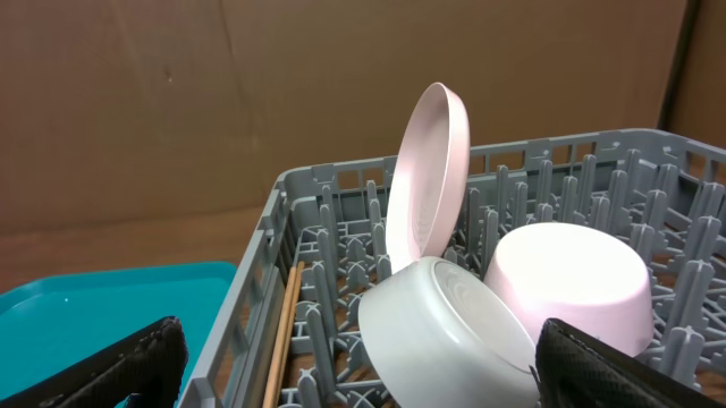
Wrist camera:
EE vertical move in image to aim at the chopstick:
down
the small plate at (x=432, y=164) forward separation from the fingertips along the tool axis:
27cm
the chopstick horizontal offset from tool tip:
left: 7cm
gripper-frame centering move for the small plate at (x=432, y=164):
right: 7cm and down: 4cm
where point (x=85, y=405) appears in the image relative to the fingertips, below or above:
below
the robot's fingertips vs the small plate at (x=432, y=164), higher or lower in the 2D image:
lower
